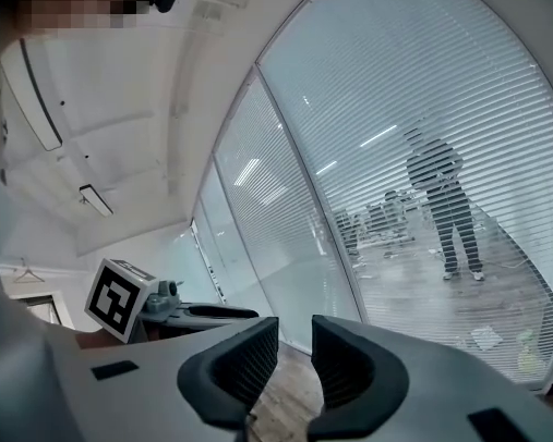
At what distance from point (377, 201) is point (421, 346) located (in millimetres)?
729

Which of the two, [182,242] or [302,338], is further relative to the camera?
[182,242]

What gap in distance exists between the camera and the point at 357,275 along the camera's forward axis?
2.642 feet

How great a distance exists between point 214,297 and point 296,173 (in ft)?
13.869

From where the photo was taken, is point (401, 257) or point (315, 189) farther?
point (315, 189)

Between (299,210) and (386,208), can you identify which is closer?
(386,208)

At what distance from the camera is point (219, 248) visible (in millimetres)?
2590

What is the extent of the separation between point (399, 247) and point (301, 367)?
4.924ft

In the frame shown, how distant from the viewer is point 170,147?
1.931 metres

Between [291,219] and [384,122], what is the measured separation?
75.6cm

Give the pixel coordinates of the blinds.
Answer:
(461,102)

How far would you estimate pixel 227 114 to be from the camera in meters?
1.423

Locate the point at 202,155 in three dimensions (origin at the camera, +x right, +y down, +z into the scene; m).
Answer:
(-0.949, -0.840, 1.990)

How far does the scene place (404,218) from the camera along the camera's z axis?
56.7cm

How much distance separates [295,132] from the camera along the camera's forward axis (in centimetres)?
91.2

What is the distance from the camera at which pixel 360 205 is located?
71.7 cm

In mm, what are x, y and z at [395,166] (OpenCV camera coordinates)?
(470, -233, 551)

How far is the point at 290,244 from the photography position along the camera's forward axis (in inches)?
45.87
